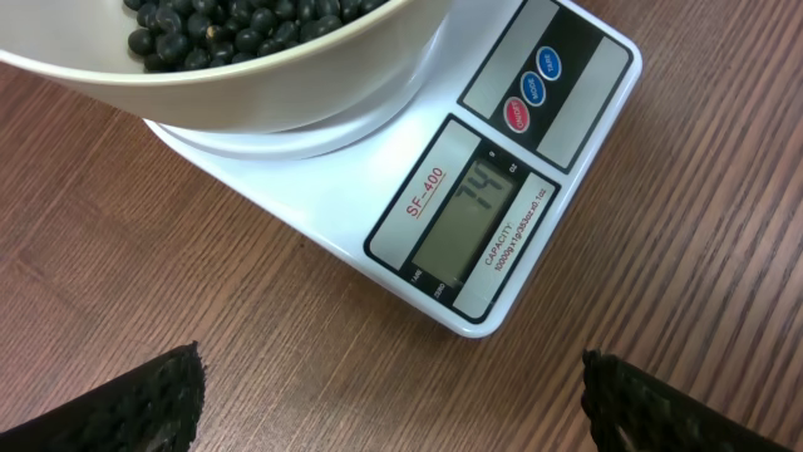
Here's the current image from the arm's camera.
Q: how far are the fingertips from the bowl at x=251, y=93? [centimeters] -> 7.2
